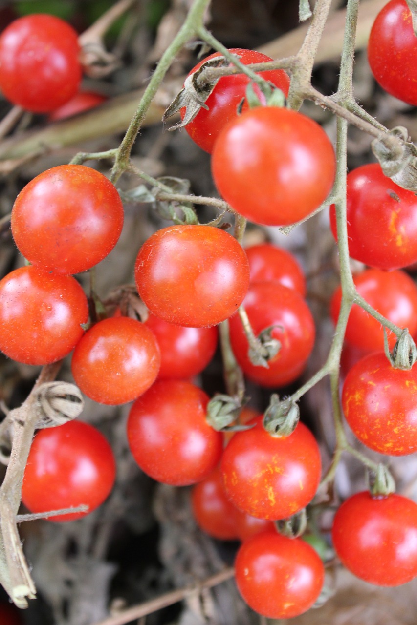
[request] Between the yellow speckled tomato near 271,471 and the tomato calyx near 194,93, what's the distance? A rough figure will do. Say it as you would aloud.
[reply] Eighty-seven millimetres
[request] Between the red tomato near 273,165 and the spot at pixel 153,448, what's the distance? A rough figure will do. Say it as you would aloud.
[reply] Eighty-eight millimetres
[request] Between the spot at pixel 265,502 and the spot at pixel 293,481, what's the distance? A rough figure will do. Say it as you would aloud.
[reply] Eight millimetres
[request] Do you think the spot at pixel 145,376 or the red tomato near 273,165 is closer to the camera?
[reply] The red tomato near 273,165
[request] What is the distance between the camera and the tomato calyx near 194,93? A rough figure will do. Say it as you would aloud.
[reply] One hundred seventy-four millimetres
